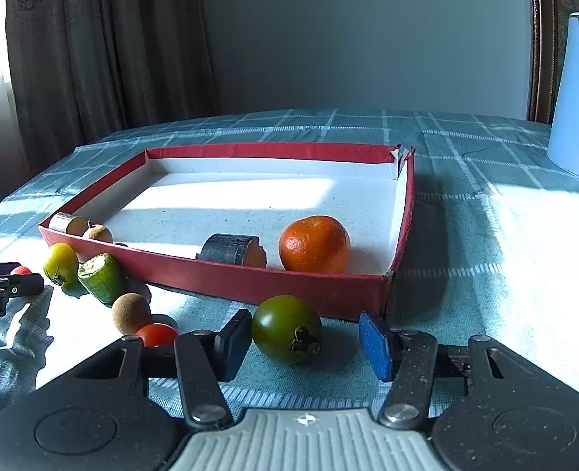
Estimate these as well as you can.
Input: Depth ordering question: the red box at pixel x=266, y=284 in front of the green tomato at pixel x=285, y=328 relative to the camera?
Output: no
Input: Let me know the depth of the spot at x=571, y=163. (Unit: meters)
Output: 0.306 m, roughly.
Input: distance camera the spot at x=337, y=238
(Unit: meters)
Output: The spot at x=337, y=238 sits about 0.192 m away.
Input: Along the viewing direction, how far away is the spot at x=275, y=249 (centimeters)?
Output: Maybe 23.8 cm.
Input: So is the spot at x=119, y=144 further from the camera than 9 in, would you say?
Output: yes
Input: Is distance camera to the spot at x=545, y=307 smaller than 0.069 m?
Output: no
